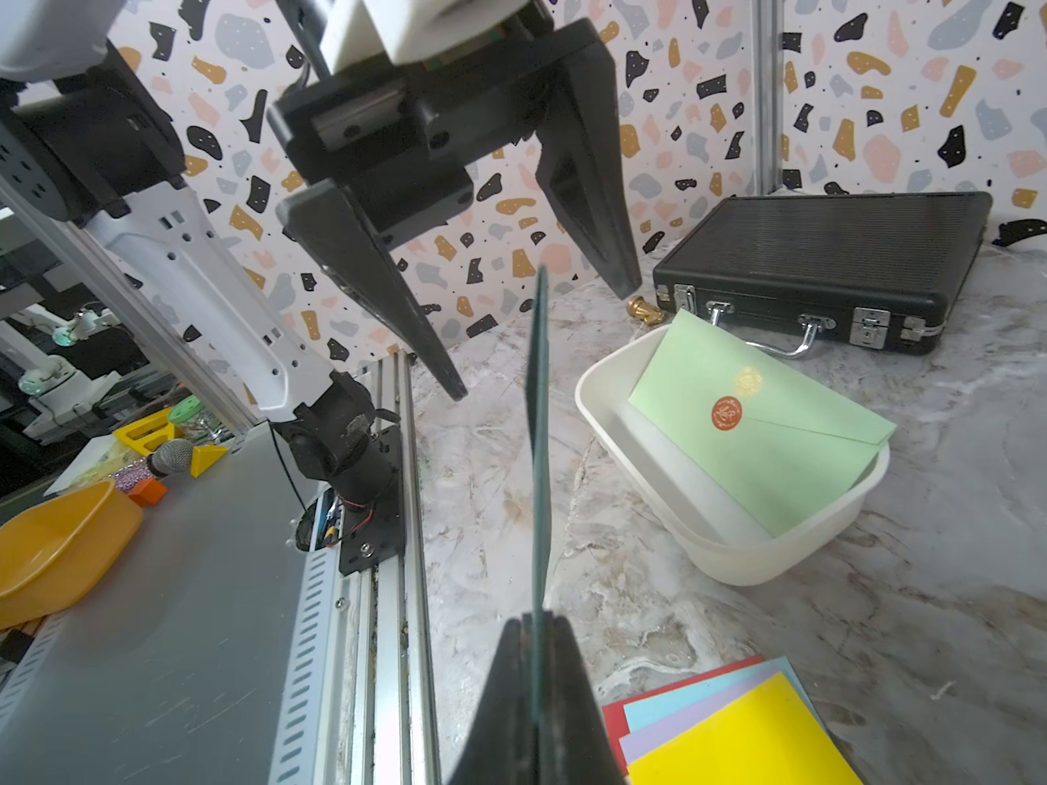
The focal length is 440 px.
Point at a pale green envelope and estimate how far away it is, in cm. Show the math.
Pixel: (803, 445)
Edge pixels: (721, 485), (788, 366)
Size in the image = sqrt((788 - 721)^2 + (485 - 366)^2) = 137 px
Actual size ≈ 10.8 cm
Depth = focal length * actual size / size in the image = 440 * 10.8 / 137 = 34.7 cm
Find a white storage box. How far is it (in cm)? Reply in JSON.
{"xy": [693, 494], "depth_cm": 38.7}
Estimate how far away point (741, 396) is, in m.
0.380
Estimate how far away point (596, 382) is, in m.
0.462
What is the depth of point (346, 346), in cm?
76.2
